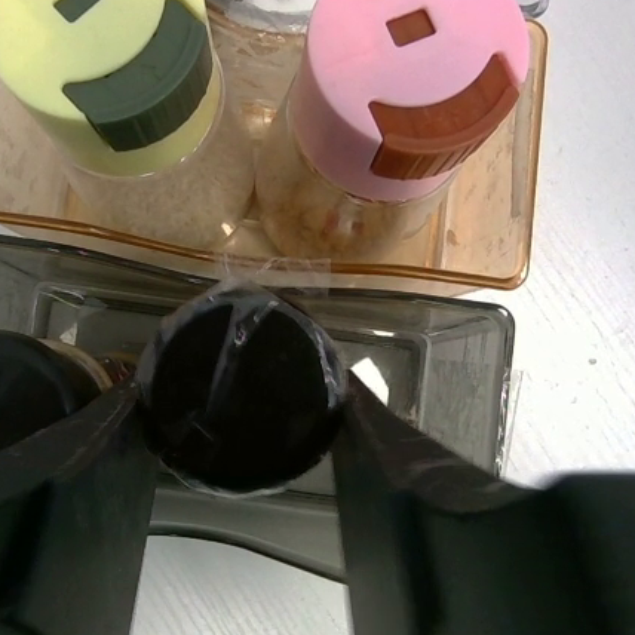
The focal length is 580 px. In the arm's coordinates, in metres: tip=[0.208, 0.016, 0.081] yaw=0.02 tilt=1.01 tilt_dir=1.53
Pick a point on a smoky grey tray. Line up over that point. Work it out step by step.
Smoky grey tray: pixel (463, 347)
Where the gripper would land: (245, 381)
Gap right in the image: about 0.070 m
Gap up in the image: about 0.012 m
Image right, in the arm's axes = (cos(yaw), sin(yaw)) = (cos(0.02), sin(0.02)) = (1.000, 0.020)
Image up, in the arm's axes = (-sin(yaw), cos(yaw)) = (-0.020, 1.000)
Move = gap right * image right + gap up * image up = 0.070 * (1.000, 0.020) + 0.012 * (-0.020, 1.000) = (0.070, 0.013) m
New position = tip + move = (0.208, 0.016) + (0.070, 0.013) = (0.278, 0.029) m
Length of the move = sqrt(0.070^2 + 0.013^2) = 0.071 m
Already lined up (within 0.02 m)? 0.071 >= 0.02, so no
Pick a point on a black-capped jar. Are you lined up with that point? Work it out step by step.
Black-capped jar: pixel (241, 385)
Where the gripper would land: (245, 381)
Gap right in the image: about -0.003 m
Gap up in the image: about -0.001 m
Image right, in the arm's axes = (cos(yaw), sin(yaw)) = (cos(0.02), sin(0.02)) = (1.000, 0.020)
Image up, in the arm's axes = (-sin(yaw), cos(yaw)) = (-0.020, 1.000)
Move = gap right * image right + gap up * image up = -0.003 * (1.000, 0.020) + (-0.001) * (-0.020, 1.000) = (-0.003, -0.001) m
New position = tip + move = (0.208, 0.016) + (-0.003, -0.001) = (0.205, 0.015) m
Length of the move = sqrt((-0.003)^2 + (-0.001)^2) = 0.003 m
Lined up (within 0.02 m)? 0.003 < 0.02, so yes
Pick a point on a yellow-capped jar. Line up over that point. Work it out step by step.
Yellow-capped jar: pixel (97, 43)
Where the gripper would land: (245, 381)
Gap right in the image: about -0.033 m
Gap up in the image: about 0.068 m
Image right, in the arm's axes = (cos(yaw), sin(yaw)) = (cos(0.02), sin(0.02)) = (1.000, 0.020)
Image up, in the arm's axes = (-sin(yaw), cos(yaw)) = (-0.020, 1.000)
Move = gap right * image right + gap up * image up = -0.033 * (1.000, 0.020) + 0.068 * (-0.020, 1.000) = (-0.034, 0.067) m
New position = tip + move = (0.208, 0.016) + (-0.034, 0.067) = (0.174, 0.083) m
Length of the move = sqrt((-0.034)^2 + 0.067^2) = 0.075 m
Already lined up (within 0.02 m)? 0.075 >= 0.02, so no
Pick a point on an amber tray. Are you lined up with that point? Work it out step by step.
Amber tray: pixel (500, 244)
Where the gripper would land: (245, 381)
Gap right in the image: about 0.071 m
Gap up in the image: about 0.039 m
Image right, in the arm's axes = (cos(yaw), sin(yaw)) = (cos(0.02), sin(0.02)) = (1.000, 0.020)
Image up, in the arm's axes = (-sin(yaw), cos(yaw)) = (-0.020, 1.000)
Move = gap right * image right + gap up * image up = 0.071 * (1.000, 0.020) + 0.039 * (-0.020, 1.000) = (0.070, 0.040) m
New position = tip + move = (0.208, 0.016) + (0.070, 0.040) = (0.278, 0.056) m
Length of the move = sqrt(0.070^2 + 0.040^2) = 0.081 m
Lined up (within 0.02 m)? 0.081 >= 0.02, so no
